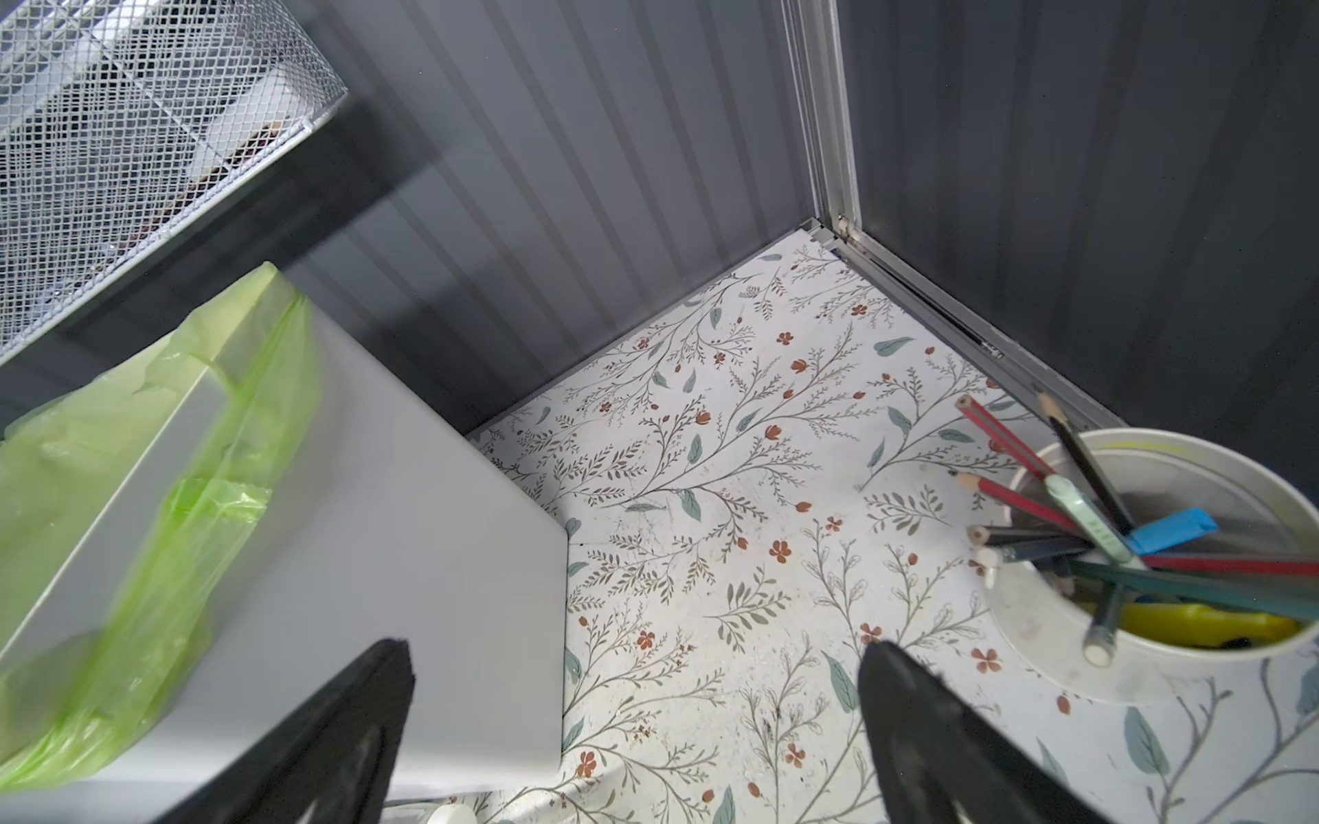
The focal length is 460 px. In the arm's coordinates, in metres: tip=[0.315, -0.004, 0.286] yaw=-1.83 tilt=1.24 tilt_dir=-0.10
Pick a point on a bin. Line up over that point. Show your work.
Bin: at (400, 499)
Where the gripper would land: (827, 786)
Offset right in the picture ≈ -0.189 m
Offset up in the picture ≈ 0.125 m
Picture right, in the arm's axes = (cos(yaw), sin(yaw)) = (cos(-1.83), sin(-1.83)) = (-0.256, -0.967)
Picture up, in the arm's axes = (-sin(yaw), cos(yaw)) = (0.967, -0.256)
Move = offset right × picture right + offset up × picture up = -0.189 × (-0.256, -0.967) + 0.125 × (0.967, -0.256) = (0.169, 0.151) m
Goal = tip + move = (0.315, -0.004) + (0.169, 0.151) = (0.484, 0.147) m
Distance to move = √(0.169² + 0.151²) = 0.227 m
Lined up to begin with (within 0.02 m)? 0.227 ≥ 0.02, so no
